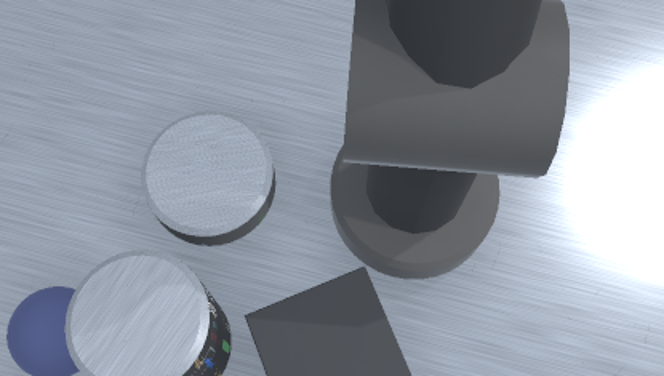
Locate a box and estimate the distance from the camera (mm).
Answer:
(333, 365), 444 mm

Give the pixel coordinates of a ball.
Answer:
[42,335]

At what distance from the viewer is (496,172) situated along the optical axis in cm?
37.2

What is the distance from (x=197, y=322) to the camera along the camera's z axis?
432 millimetres

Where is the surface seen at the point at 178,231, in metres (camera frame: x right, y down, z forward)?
(-0.096, 0.027, 0.528)

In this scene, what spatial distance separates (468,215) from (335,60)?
155 mm

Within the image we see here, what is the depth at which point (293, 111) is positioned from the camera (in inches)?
23.04

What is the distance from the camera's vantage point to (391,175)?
442mm

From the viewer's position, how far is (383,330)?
1.473 ft

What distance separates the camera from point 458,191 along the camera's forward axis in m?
0.451

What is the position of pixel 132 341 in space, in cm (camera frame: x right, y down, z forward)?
(-10.1, 7.7, 42.9)

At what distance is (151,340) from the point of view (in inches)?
16.90

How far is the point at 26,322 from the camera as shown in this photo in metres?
0.489

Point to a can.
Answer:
(148, 330)
